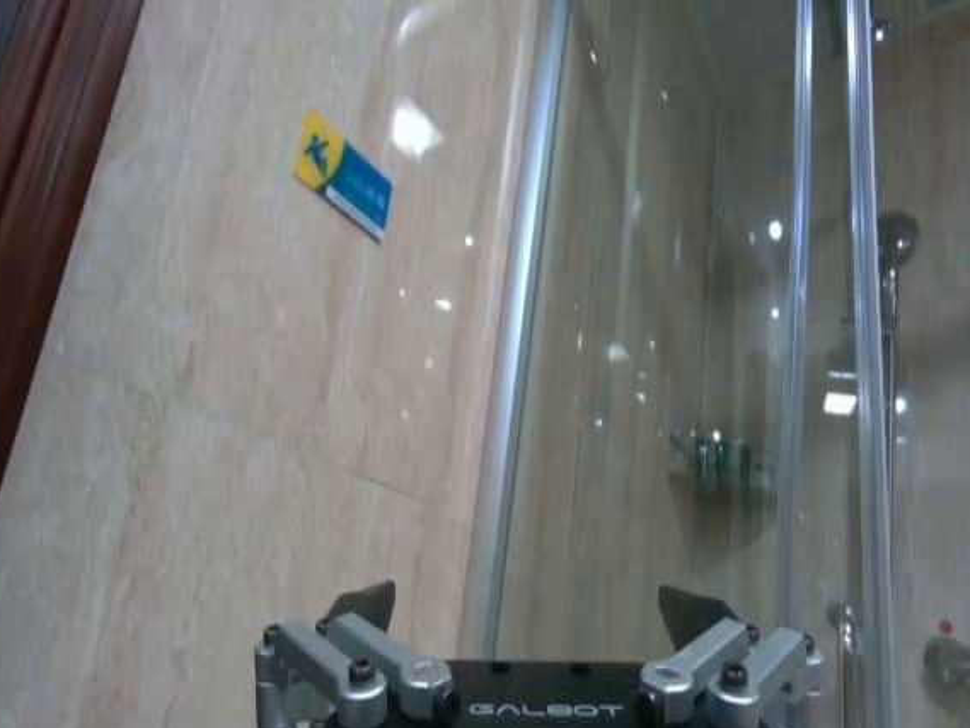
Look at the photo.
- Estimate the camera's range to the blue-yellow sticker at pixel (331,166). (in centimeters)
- The blue-yellow sticker at pixel (331,166) sits about 59 centimeters away.
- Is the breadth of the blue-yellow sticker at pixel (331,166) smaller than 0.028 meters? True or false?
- false
